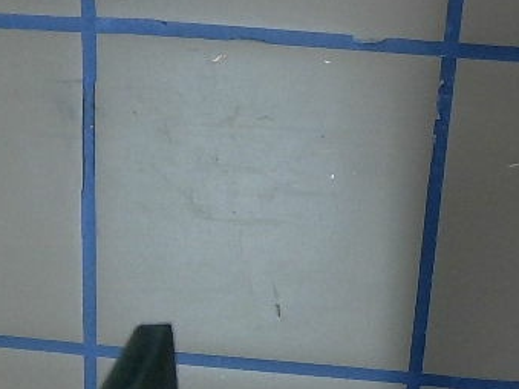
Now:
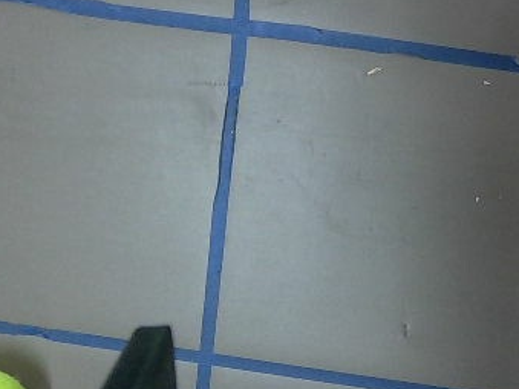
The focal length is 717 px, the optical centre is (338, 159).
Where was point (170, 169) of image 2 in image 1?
[37, 166]
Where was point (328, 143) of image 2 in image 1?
[183, 131]
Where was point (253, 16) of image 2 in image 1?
[99, 13]
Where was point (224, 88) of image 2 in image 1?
[79, 84]
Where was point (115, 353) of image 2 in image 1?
[3, 349]
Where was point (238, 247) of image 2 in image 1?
[109, 238]
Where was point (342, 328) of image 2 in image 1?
[217, 312]
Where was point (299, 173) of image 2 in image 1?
[159, 163]
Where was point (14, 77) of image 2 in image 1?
out of view
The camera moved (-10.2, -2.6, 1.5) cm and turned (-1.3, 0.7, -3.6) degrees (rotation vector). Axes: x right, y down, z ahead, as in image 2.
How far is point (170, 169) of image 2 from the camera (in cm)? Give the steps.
In image 1: (37, 166)
Lens distortion: small
Without the rotation = (37, 166) rotated by (1.3, -0.7, 3.6) degrees = (27, 130)
Disparity in x = 27 - 170 = -143 px
Pixels from centre = 27 - 338 = -311 px
Depth = (focal length · move right - pixels from centre · move ahead) / disparity = (717 · (-10.2) - (-311) · 1.5) / (-143) = (-7313.4 - (-466.5)) / (-143) = -6846.9 / (-143) = 47.9 cm
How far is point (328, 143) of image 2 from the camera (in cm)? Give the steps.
In image 1: (183, 131)
Lens distortion: small
Without the rotation = (183, 131) rotated by (1.3, -0.7, 3.6) degrees = (176, 105)
Disparity in x = 176 - 328 = -152 px
Pixels from centre = 176 - 338 = -162 px
Depth = (focal length · move right - pixels from centre · move ahead) / disparity = (717 · (-10.2) - (-162) · 1.5) / (-152) = (-7313.4 - (-243)) / (-152) = -7070.4 / (-152) = 46.5 cm
